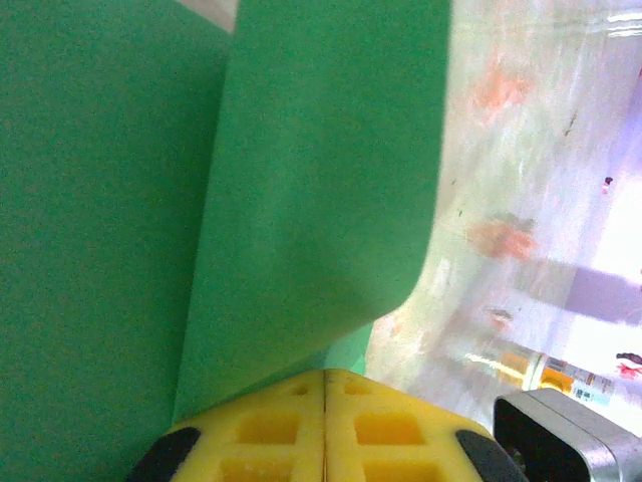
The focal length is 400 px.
[INFO] the spot at (268, 245) depth: 6.6 centimetres
[INFO] the spot at (429, 339) depth: 15.5 centimetres
[INFO] the spot at (422, 55) depth: 6.9 centimetres
[INFO] the spot at (382, 171) depth: 7.4 centimetres
[INFO] the spot at (619, 151) depth: 59.7 centimetres
[INFO] the spot at (320, 393) depth: 7.7 centimetres
